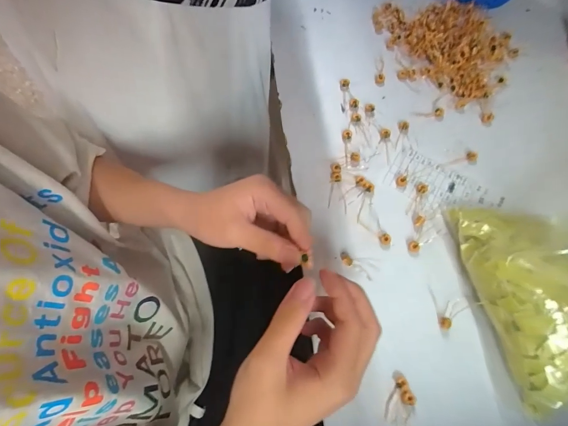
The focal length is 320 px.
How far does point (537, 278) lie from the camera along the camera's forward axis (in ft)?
0.916

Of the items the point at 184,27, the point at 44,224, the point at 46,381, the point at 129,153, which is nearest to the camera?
the point at 46,381

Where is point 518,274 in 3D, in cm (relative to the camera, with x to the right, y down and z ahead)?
(20.4, 5.4, 28.6)

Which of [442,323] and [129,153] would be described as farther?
[129,153]

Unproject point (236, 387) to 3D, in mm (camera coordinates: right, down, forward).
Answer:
(-32, 119, 218)

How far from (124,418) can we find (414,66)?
0.510 m

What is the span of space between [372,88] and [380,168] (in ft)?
0.372

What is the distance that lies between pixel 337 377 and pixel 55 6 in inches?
14.35

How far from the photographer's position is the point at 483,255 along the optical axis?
1.026 ft

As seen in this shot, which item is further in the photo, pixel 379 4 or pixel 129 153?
pixel 379 4

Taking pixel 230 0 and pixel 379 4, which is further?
pixel 379 4

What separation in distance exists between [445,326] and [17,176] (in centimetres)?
39.0

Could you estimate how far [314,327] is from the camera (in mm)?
278

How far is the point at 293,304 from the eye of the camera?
0.223 meters

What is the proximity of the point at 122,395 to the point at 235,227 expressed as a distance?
6.39 inches

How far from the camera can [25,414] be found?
179mm

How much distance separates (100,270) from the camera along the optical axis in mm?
267

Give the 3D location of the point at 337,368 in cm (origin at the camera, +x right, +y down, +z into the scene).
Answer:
(3.5, 10.3, 21.3)

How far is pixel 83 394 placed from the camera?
21.8 cm

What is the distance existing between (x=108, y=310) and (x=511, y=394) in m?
0.372

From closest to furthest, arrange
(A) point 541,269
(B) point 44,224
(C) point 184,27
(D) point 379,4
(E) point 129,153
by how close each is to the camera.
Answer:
(B) point 44,224 < (A) point 541,269 < (C) point 184,27 < (E) point 129,153 < (D) point 379,4

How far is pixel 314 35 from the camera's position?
0.448 metres

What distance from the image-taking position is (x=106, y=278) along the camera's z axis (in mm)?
271
